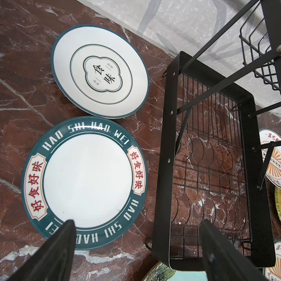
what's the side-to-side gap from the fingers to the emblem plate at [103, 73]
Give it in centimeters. Left by 7.7 cm.
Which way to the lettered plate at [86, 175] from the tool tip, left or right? Left.
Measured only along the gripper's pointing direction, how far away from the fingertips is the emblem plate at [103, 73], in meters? 0.301 m.
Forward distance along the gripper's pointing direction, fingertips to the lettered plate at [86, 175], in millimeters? 155 mm.
